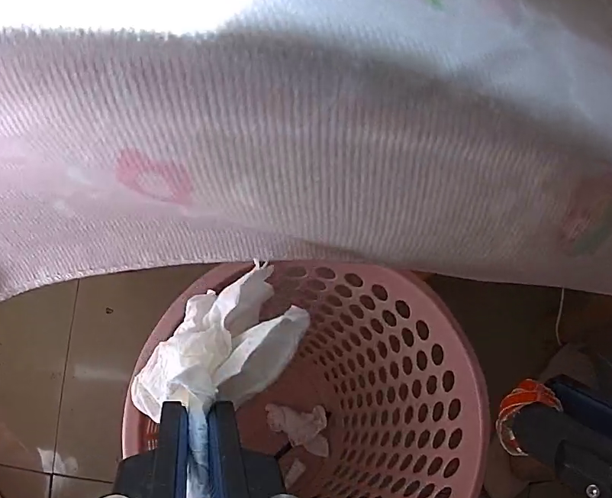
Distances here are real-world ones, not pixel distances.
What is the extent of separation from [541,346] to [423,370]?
0.355 meters

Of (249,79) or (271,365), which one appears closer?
(249,79)

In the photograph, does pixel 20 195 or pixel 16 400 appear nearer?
pixel 20 195

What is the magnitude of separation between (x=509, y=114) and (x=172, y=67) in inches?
2.73

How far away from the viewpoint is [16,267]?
0.488 ft

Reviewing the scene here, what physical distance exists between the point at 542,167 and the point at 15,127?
0.118 meters

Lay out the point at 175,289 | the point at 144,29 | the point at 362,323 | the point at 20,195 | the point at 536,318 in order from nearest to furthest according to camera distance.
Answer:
1. the point at 144,29
2. the point at 20,195
3. the point at 362,323
4. the point at 175,289
5. the point at 536,318

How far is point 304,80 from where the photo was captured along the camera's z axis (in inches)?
3.26

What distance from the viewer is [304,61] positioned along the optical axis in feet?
0.267

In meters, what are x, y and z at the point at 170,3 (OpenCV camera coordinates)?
(-0.022, -0.046, 0.076)

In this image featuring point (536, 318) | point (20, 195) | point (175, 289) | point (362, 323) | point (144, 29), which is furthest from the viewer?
point (536, 318)

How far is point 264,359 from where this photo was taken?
4.90 inches

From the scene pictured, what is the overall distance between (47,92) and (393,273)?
0.873 ft

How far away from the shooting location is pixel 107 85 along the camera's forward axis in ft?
0.252

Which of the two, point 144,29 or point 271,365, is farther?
point 271,365

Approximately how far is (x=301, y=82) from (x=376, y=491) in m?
0.369

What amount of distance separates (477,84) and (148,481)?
0.105 meters

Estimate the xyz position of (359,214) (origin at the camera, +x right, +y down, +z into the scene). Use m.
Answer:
(0.013, -0.008, 0.113)

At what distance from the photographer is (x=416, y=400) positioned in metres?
0.359

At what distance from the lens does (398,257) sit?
13.4 centimetres

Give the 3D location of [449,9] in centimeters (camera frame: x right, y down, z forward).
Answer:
(3.7, -5.6, 9.8)

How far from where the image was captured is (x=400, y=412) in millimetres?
388

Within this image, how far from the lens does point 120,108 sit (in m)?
0.082
